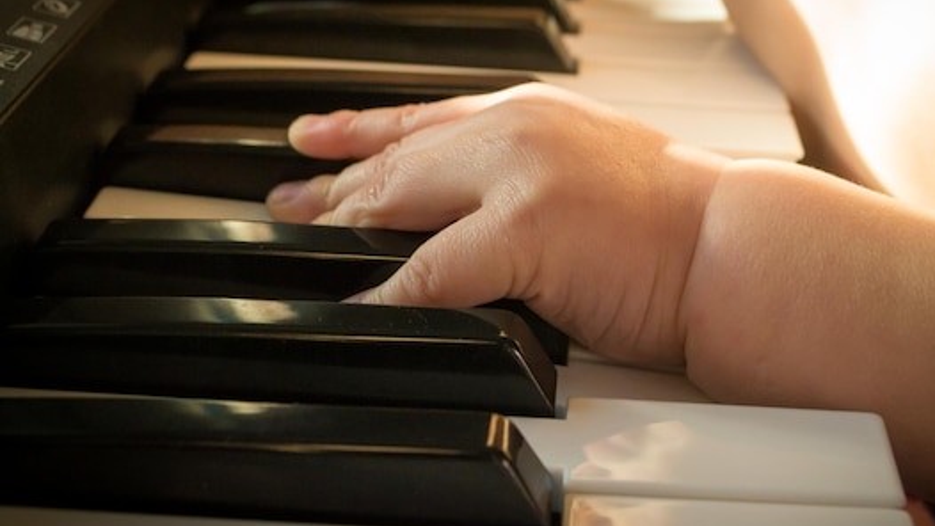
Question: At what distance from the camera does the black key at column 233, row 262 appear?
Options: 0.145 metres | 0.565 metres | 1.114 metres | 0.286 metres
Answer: 0.286 metres

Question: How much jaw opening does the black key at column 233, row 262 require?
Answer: 0.011 metres

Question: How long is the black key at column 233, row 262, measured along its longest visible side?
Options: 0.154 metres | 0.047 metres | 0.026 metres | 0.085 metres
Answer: 0.085 metres

